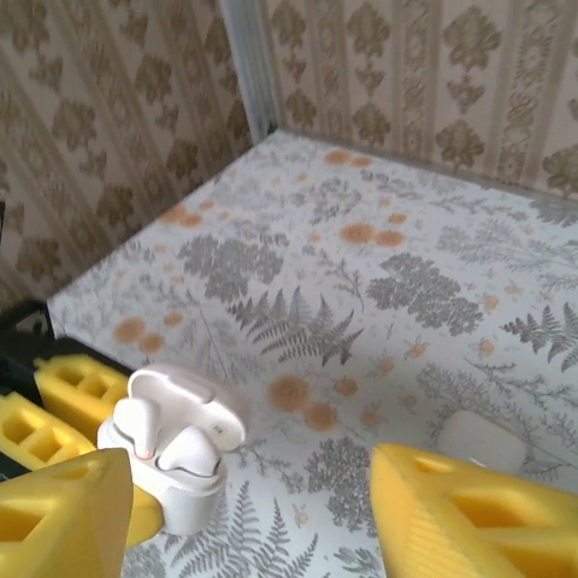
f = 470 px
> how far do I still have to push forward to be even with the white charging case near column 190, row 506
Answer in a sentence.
In the pointing direction, the distance still to close between the jaws and the white charging case near column 190, row 506 is 3.3 cm.
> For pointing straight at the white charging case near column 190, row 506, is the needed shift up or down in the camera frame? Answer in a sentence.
As shown by the wrist cam, the gripper reaches the white charging case near column 190, row 506 in aim by moving down.
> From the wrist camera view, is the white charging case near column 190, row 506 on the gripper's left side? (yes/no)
yes
